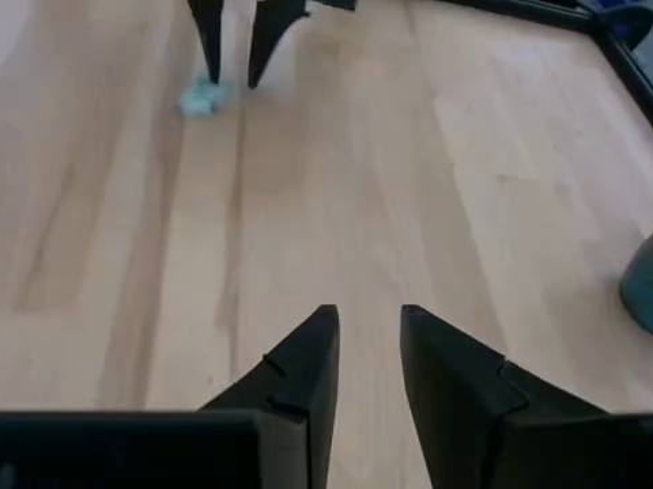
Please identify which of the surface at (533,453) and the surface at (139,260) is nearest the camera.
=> surface at (533,453)
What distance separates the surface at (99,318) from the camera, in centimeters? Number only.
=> 25.2
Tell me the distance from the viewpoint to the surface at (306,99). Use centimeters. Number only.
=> 40.5
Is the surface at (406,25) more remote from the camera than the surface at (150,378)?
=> Yep
